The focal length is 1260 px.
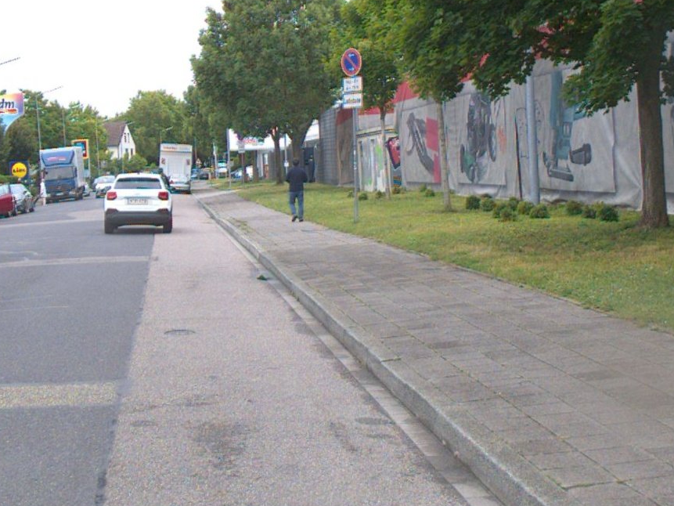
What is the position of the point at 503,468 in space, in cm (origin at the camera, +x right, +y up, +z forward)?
(81, -99, 626)

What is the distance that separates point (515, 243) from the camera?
18.8 metres

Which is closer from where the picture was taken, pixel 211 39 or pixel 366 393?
pixel 366 393

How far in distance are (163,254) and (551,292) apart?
41.5ft

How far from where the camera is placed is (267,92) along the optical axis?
58404 mm

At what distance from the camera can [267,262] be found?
2123cm

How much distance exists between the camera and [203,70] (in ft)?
198

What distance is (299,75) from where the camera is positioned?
5881 centimetres

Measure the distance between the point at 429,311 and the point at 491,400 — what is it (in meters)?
4.30

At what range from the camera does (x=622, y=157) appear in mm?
25267

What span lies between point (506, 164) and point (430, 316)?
22522 mm

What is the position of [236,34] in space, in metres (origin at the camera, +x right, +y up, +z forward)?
(-4.87, 10.05, 60.31)

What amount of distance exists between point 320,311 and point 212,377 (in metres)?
4.29

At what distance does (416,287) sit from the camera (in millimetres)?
14357

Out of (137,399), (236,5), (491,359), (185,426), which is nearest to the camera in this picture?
(185,426)

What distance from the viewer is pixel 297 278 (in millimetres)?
17083

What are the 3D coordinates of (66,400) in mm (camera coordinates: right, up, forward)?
(-1853, -961, 8647)

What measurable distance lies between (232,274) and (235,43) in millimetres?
41517

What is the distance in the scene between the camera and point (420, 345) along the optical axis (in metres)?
10.1

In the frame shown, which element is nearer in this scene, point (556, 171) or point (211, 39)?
point (556, 171)

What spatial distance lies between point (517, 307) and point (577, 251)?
4.85 metres

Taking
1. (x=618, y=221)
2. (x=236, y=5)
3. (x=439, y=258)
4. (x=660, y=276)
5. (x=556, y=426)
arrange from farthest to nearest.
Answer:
(x=236, y=5) → (x=618, y=221) → (x=439, y=258) → (x=660, y=276) → (x=556, y=426)

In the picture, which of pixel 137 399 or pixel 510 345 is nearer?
pixel 137 399
